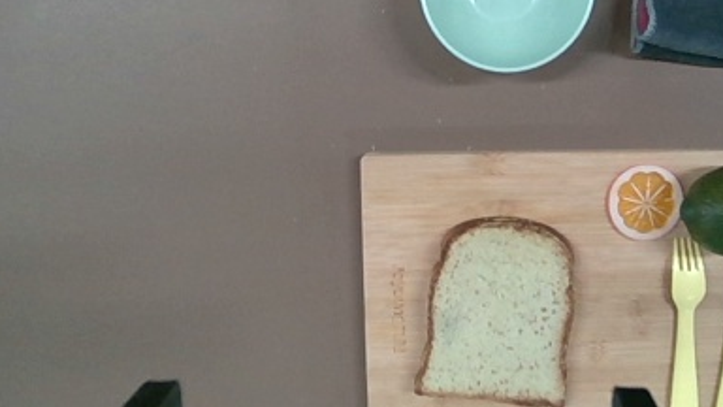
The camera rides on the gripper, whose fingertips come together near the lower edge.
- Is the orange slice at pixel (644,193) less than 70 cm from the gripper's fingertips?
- Yes
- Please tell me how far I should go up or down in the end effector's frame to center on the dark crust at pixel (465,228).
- Down: 5.1 cm
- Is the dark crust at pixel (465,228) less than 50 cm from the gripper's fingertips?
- Yes
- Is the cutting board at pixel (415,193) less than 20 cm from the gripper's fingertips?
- No
